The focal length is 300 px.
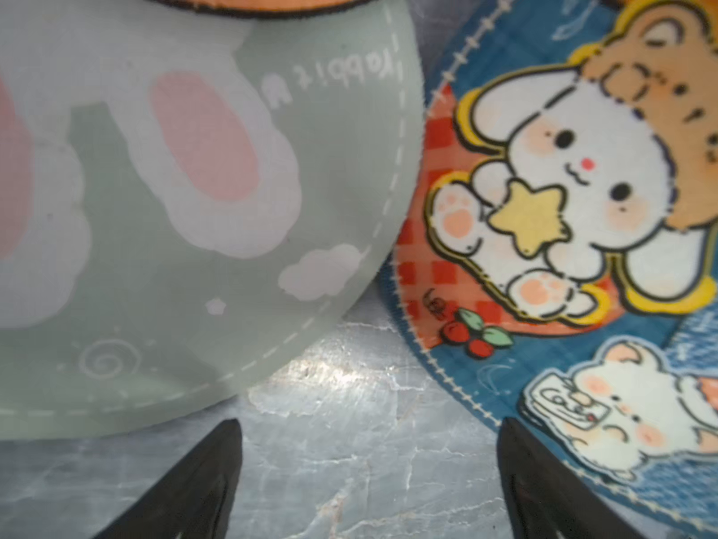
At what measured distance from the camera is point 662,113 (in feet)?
0.254

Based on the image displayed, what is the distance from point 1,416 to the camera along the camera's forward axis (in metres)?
0.084

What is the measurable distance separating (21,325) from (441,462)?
173 mm

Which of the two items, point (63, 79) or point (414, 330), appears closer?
point (63, 79)

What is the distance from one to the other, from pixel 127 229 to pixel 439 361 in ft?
0.370

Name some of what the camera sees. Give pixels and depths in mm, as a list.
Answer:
- green rabbit coaster (161, 234): 84 mm

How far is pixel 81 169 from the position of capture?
0.075 metres

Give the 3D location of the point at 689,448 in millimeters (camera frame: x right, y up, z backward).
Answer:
(109, -55, -100)

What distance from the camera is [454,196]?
0.103m

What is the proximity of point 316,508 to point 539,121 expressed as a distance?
16.4 cm

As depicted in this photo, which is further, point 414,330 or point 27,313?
point 414,330

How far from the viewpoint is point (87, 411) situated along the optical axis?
0.297ft

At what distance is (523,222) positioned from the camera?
0.097m

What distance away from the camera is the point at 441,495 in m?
0.165

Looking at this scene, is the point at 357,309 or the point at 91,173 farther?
the point at 357,309

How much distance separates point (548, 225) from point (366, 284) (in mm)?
62

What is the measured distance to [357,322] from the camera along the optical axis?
0.392 ft

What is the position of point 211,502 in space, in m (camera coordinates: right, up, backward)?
(-0.040, -0.059, -0.082)
